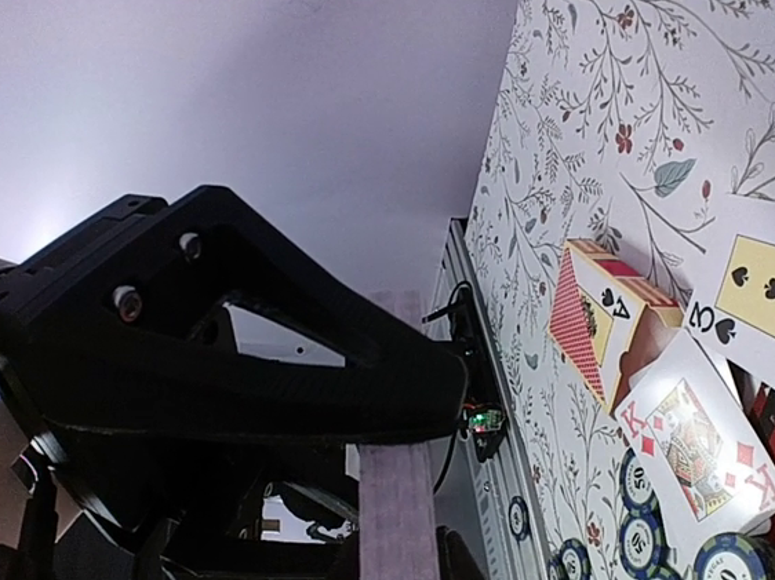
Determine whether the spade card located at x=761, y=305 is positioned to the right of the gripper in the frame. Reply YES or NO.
YES
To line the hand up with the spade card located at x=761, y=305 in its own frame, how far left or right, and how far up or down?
right 5.2 in; up 1.2 in
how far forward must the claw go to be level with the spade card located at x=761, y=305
2.4 in
